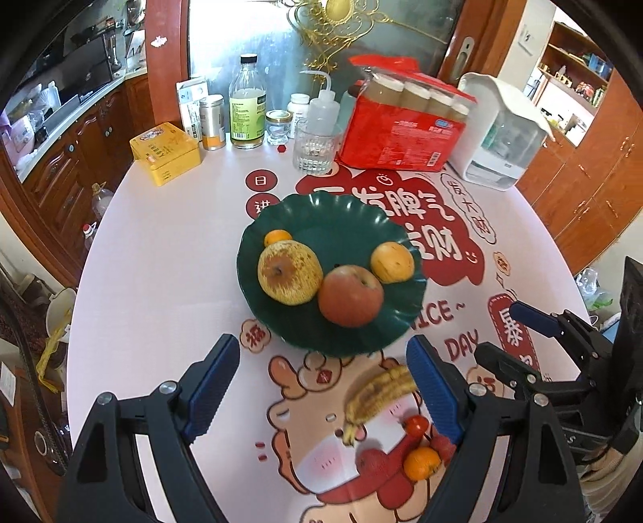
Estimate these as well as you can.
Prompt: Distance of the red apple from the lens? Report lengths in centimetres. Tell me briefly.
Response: It's roughly 24.2 cm from the lens.

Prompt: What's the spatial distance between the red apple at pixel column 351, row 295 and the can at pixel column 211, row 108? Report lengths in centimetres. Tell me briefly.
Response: 42.5 cm or so.

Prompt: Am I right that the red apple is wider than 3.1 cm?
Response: Yes.

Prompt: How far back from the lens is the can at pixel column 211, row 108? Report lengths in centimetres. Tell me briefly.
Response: Estimated at 35.8 cm.

